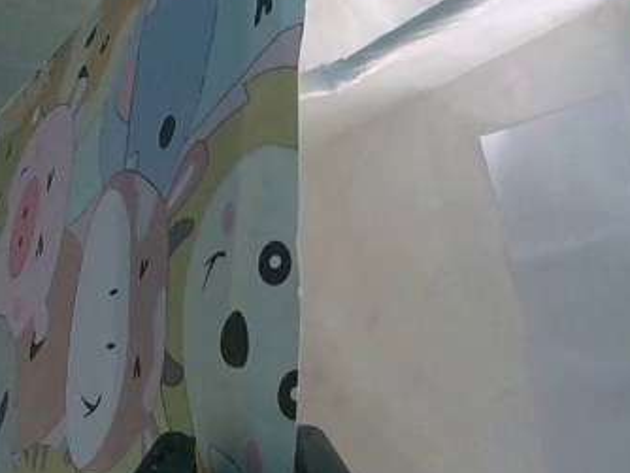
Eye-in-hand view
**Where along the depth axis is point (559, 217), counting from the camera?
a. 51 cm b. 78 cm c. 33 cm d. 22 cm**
d

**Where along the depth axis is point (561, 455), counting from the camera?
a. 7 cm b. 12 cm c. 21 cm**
c

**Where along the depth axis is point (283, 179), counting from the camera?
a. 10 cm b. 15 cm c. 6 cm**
a

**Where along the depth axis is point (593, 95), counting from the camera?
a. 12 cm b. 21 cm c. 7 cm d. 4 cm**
b

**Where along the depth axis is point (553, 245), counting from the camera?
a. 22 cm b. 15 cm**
a

